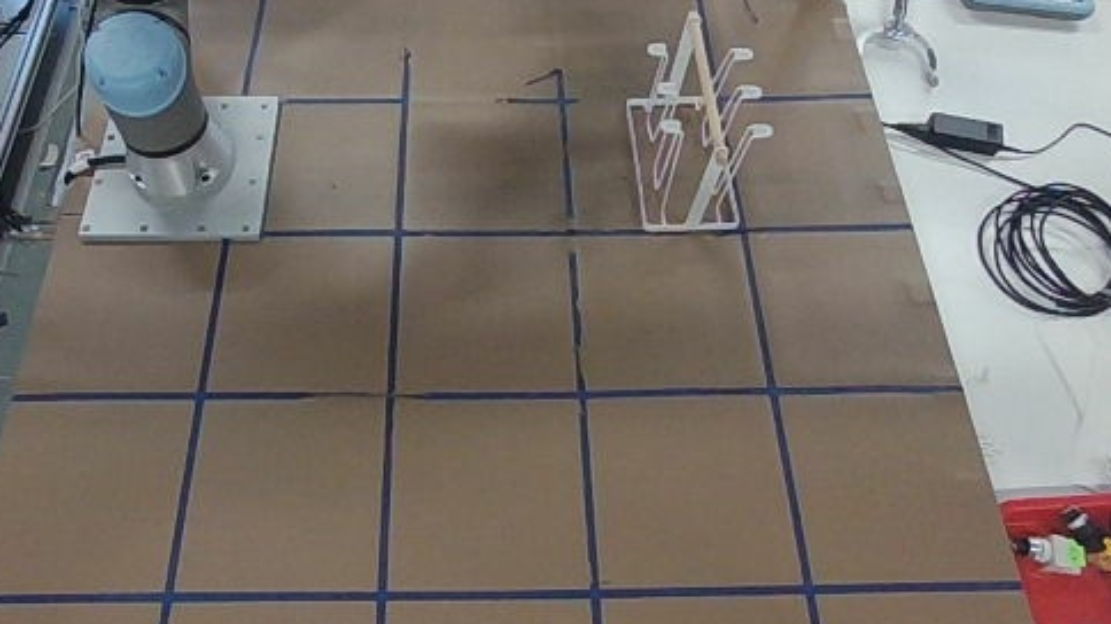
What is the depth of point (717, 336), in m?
1.10
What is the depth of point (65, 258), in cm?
116.0
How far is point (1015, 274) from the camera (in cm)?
122.2
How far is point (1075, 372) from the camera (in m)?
1.14
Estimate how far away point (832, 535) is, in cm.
97.2
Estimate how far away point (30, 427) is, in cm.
104.4
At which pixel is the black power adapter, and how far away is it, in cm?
(969, 134), 133.8 cm
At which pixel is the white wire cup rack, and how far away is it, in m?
(682, 186), 1.202 m
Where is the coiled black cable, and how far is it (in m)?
(1066, 251), 1.238 m
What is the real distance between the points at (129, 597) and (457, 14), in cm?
97.2
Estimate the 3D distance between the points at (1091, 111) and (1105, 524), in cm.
70.5
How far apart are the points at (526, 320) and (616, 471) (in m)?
0.23
